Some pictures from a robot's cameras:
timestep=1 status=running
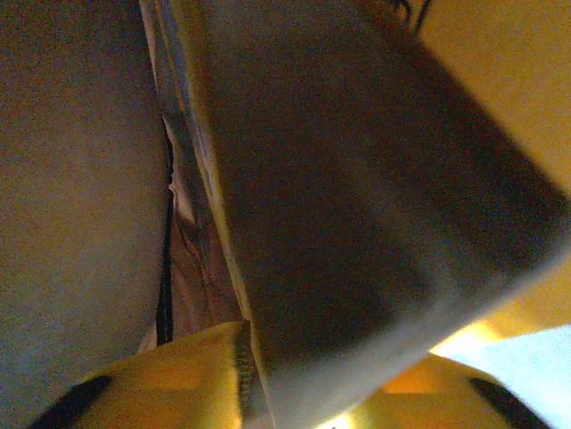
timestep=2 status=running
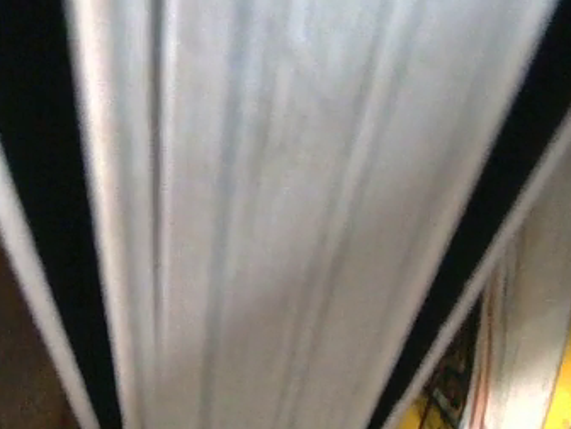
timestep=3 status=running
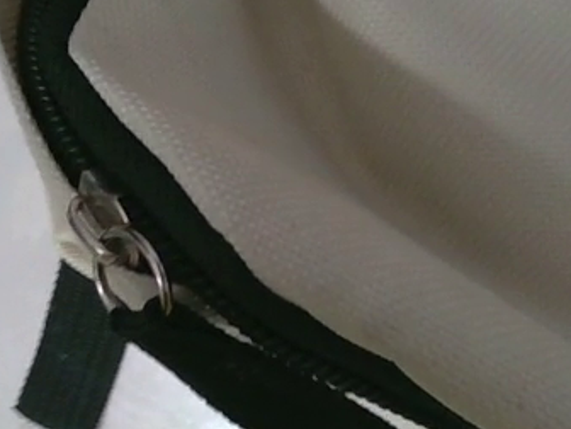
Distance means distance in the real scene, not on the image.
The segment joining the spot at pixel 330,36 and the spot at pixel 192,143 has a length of 5.3 cm.
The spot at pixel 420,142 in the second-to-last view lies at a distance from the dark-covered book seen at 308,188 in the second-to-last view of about 0.8 cm.
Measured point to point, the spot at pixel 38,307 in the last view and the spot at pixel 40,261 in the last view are 1.3 cm apart.
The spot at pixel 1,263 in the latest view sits 17.7 cm from the camera.
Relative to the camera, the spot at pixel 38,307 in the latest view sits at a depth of 17.6 cm.
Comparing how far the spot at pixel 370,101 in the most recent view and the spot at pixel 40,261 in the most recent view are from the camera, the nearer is the spot at pixel 370,101 in the most recent view.
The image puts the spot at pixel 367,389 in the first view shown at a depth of 6.1 cm.
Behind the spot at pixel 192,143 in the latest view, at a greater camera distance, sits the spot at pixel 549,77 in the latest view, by 3.4 cm.
